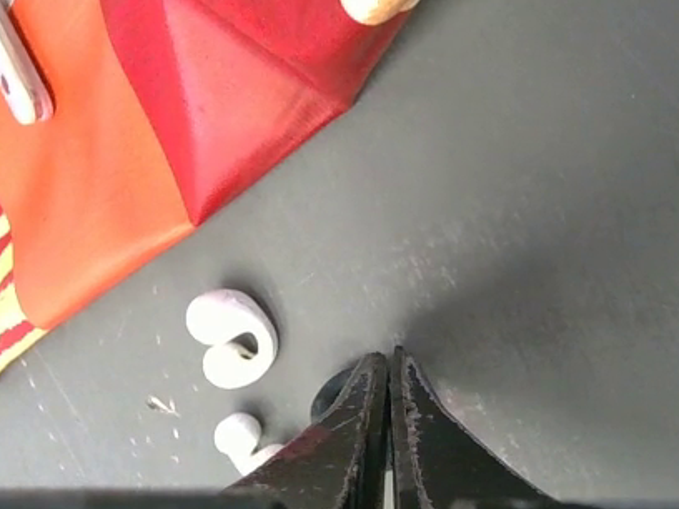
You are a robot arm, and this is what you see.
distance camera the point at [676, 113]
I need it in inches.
About 4.0 inches.

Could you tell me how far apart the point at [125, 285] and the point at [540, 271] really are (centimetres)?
It's about 13.6 centimetres.

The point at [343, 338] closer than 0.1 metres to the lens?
no

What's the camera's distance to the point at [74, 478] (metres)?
Somewhere near 0.277 metres.

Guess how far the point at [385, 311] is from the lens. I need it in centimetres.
Maybe 15.1 centimetres.

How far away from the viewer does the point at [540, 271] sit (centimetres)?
It's roughly 12.5 centimetres from the lens.

